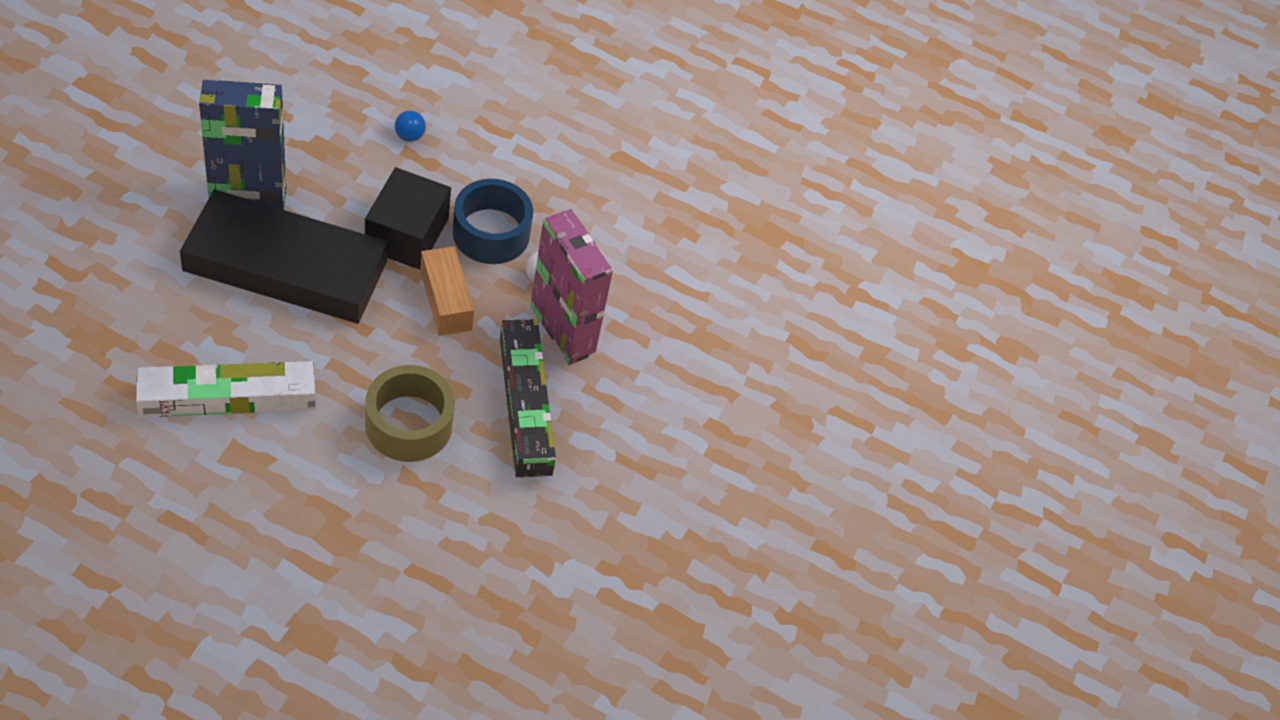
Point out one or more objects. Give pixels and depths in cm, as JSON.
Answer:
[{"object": "box", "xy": [225, 389], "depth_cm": 191.8}, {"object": "ball", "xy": [410, 126], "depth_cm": 217.2}]

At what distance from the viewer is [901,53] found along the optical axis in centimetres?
241.9

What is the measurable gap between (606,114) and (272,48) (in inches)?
17.44

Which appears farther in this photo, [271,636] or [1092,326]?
[1092,326]

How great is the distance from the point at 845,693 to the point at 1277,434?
2.240 feet

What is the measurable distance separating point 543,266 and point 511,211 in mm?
177

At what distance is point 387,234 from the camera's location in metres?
2.056

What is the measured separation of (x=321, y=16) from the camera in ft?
7.561

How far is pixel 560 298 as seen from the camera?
6.521ft

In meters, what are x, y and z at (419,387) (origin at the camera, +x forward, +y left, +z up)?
(1.970, 0.250, -0.031)

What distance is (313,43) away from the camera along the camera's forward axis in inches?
89.57

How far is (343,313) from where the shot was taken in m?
2.024

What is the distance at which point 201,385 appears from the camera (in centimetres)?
191.7

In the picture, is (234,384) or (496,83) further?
(496,83)

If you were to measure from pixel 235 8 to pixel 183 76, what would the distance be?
138mm

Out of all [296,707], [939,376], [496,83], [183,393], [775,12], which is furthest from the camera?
[775,12]

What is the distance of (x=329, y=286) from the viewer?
2.010 meters

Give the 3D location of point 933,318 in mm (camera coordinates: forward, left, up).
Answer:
(2160, -365, 52)
